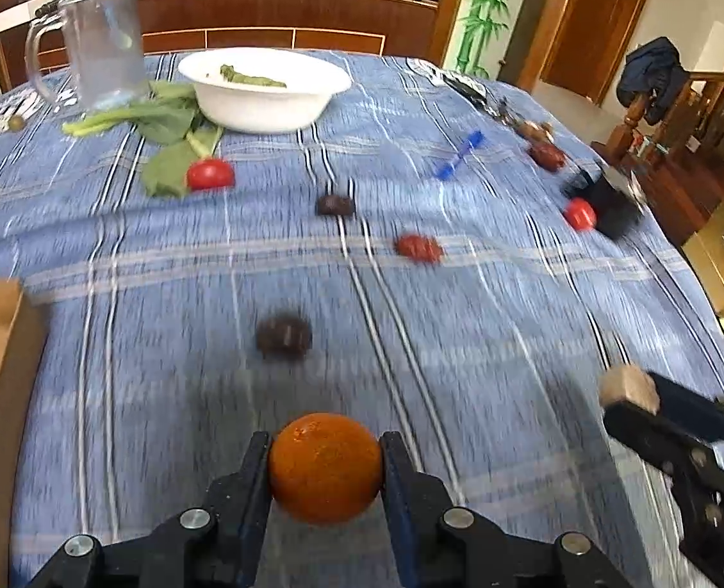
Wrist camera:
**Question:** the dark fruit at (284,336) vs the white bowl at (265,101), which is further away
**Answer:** The white bowl

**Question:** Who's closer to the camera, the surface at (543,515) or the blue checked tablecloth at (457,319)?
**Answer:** The surface at (543,515)

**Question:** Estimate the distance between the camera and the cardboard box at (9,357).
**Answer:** 0.122 m

